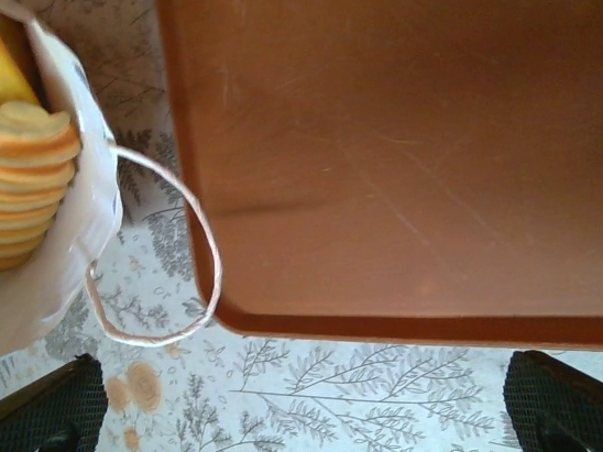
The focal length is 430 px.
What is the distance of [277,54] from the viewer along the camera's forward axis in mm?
225

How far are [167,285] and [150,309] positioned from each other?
0.029 meters

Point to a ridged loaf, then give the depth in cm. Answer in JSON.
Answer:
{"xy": [4, 180], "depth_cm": 23.2}

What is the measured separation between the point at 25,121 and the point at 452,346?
25.0cm

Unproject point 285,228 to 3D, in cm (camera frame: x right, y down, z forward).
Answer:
(-0.9, 0.1, 23.3)

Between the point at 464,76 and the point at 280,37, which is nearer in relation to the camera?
the point at 464,76

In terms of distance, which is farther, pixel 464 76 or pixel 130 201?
pixel 130 201

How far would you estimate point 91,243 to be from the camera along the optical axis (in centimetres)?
23.5

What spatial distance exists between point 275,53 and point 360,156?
7.4 cm

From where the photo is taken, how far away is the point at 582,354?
16.6 centimetres

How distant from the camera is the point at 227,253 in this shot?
25.8 centimetres

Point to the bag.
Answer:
(76,224)

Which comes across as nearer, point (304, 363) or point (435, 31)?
point (435, 31)

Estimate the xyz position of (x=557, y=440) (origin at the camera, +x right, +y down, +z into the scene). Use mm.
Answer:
(50, 42, 82)

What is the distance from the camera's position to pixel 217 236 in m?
0.261

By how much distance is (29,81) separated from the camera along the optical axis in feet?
0.819

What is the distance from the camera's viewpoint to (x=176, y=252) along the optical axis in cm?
28.9

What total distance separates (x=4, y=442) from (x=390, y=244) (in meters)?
0.164

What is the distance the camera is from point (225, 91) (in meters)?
0.248
